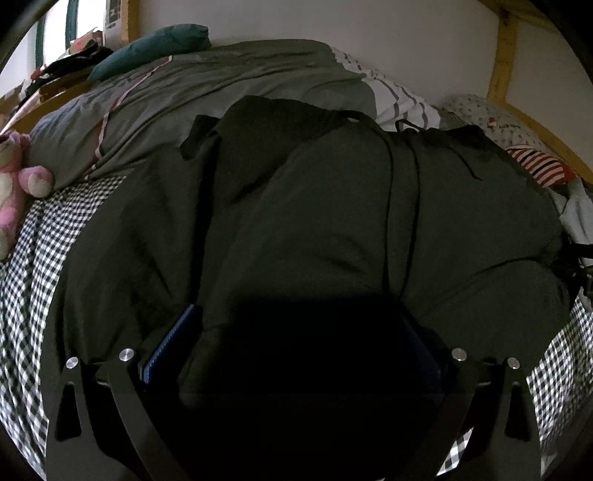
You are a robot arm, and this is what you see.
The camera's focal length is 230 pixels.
[request] How far is the spot at (172, 116) from me, looking through this camera?
a: 0.531 meters b: 0.277 meters
[reply] b
[request] i need the depth for the spot at (352, 87)
a: 0.321 meters b: 0.651 meters
[reply] a
[request] What's the z-distance of the spot at (139, 304) from the camera?
a: 0.128 meters b: 0.069 meters c: 0.037 meters d: 0.238 meters
[reply] a
[request] Which sits closer to the camera, the spot at (428, 87) or the spot at (372, 236), in this frame?
a: the spot at (428, 87) b: the spot at (372, 236)
[reply] b
[request] Give me the depth of the spot at (383, 237).
a: 0.064 meters b: 0.133 meters
[reply] b
[request] Distance from camera to the spot at (450, 226): does it exceed 0.31 meters?
a: No b: Yes
[reply] a
